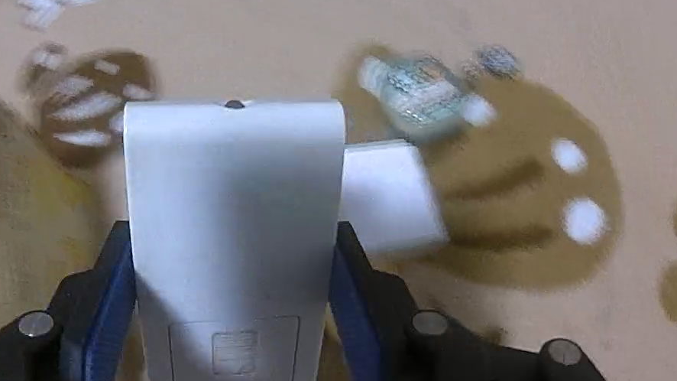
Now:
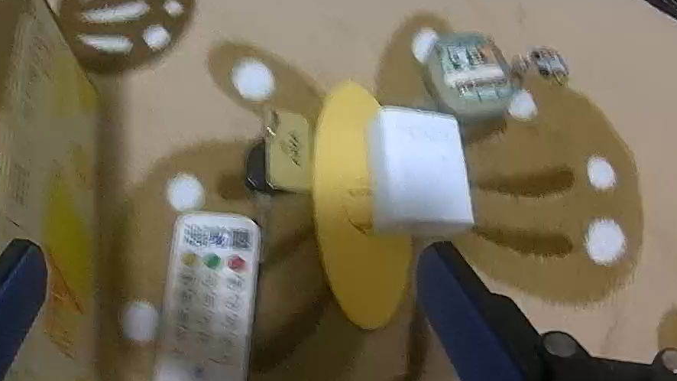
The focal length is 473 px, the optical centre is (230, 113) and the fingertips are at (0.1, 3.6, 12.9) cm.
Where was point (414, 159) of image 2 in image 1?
[374, 191]
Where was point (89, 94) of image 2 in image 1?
[72, 190]
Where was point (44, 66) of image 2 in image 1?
[24, 177]
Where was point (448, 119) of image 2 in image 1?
[402, 145]
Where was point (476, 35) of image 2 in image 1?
[418, 54]
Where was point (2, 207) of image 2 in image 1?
[6, 307]
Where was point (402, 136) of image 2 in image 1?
[358, 173]
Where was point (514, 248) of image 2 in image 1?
[493, 249]
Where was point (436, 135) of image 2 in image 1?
[392, 164]
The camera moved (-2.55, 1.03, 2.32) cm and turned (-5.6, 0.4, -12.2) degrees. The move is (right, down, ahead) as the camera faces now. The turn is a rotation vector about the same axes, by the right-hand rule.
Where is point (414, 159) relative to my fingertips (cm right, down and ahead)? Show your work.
Match in image 1: (374, 191)
Lens distortion: too large to triangulate
Estimated depth: about 22.7 cm
Right of the camera: about 9.4 cm
Down from the camera: about 2.3 cm
Offset = (right, down, depth) - fingertips = (9.4, 2.3, 22.7) - (0.1, 3.6, 12.9) = (9.3, -1.3, 9.8) cm
Would closing now pinch that exact spot? no
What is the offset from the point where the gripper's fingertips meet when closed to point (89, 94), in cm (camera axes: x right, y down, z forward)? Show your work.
Match in image 1: (72, 190)
Lens distortion: too large to triangulate
Estimated depth: about 28.1 cm
Right of the camera: about -8.7 cm
Down from the camera: about -1.2 cm
Offset = (right, down, depth) - fingertips = (-8.7, -1.2, 28.1) - (0.1, 3.6, 12.9) = (-8.8, -4.8, 15.2) cm
Would closing now pinch that exact spot? no
